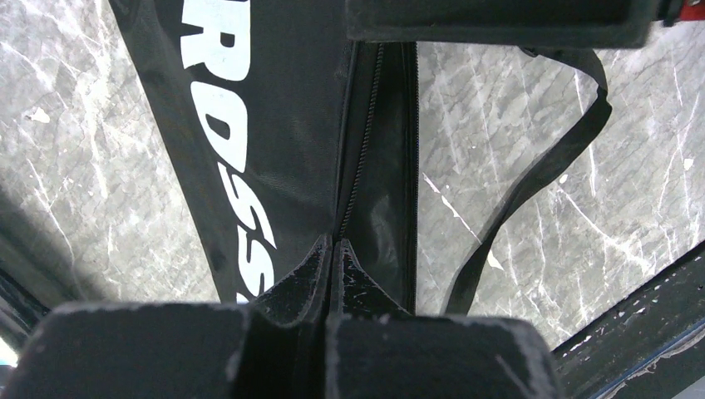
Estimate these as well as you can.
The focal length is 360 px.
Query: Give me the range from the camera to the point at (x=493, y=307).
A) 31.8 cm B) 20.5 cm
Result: A
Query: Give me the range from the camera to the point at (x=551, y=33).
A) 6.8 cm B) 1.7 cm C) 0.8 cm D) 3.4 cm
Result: A
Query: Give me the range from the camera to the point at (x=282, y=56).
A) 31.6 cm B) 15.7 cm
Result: B
